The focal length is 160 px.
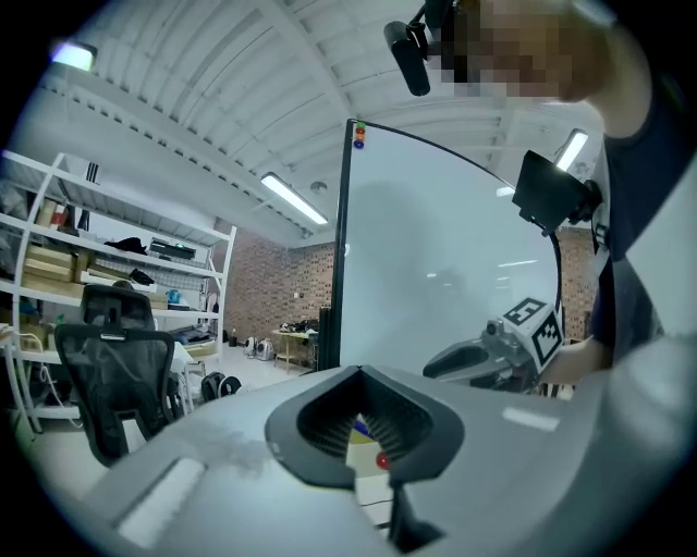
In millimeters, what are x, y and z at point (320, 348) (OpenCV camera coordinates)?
(-54, 113, 266)

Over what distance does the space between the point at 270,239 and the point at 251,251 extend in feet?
4.631

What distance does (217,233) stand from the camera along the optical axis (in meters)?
1.358

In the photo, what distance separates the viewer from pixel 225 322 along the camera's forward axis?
3.915 m

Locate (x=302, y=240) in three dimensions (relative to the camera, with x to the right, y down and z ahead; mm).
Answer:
(-1057, -876, 3335)

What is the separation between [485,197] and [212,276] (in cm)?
208.1

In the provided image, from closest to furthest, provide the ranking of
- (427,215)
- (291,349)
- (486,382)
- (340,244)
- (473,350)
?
1. (486,382)
2. (473,350)
3. (340,244)
4. (427,215)
5. (291,349)

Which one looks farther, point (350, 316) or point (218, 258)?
point (218, 258)

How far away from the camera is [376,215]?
336 millimetres

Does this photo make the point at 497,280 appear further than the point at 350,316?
Yes

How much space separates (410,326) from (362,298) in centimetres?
11.5

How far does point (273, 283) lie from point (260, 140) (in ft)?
9.046

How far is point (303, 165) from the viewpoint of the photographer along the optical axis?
67.25 inches

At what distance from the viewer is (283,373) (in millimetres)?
2567

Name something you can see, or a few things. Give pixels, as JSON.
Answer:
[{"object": "holder", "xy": [365, 460]}]

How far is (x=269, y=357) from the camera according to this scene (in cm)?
308.9

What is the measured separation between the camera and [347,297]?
30.1 centimetres

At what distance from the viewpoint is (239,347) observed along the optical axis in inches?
136.02
